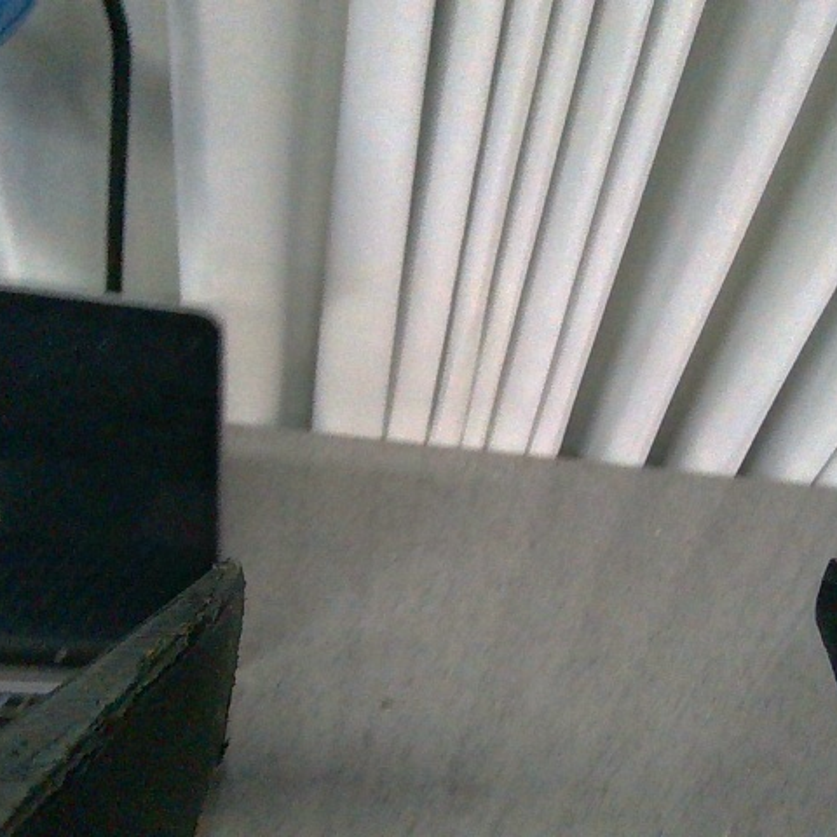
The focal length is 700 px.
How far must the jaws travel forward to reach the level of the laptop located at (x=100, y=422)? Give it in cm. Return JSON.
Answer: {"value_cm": 18.2}
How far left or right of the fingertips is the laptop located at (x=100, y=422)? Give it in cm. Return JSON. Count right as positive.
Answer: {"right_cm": -16.6}
